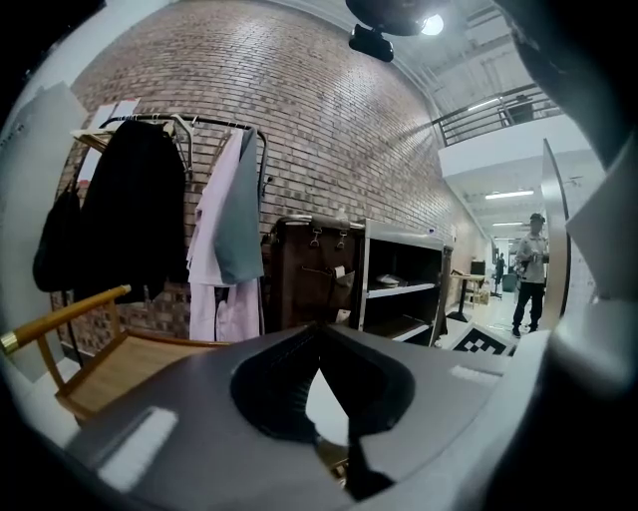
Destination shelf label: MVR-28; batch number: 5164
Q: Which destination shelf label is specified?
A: MVR-28
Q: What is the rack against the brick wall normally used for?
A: It is normally used for hanging clothes.
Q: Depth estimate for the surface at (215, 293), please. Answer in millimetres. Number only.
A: 464
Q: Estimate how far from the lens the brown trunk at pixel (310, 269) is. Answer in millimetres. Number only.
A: 483
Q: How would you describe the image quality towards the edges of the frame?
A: Distorted, with dark, blurred edges.
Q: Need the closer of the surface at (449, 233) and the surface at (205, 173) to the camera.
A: surface at (205, 173)
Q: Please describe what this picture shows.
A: A wide-angle view shows a room with a brick wall, a rack of hanging clothes, a wooden-framed chair, a shelving unit and a person standing near a doorway, with a dark grey surface in the foreground.
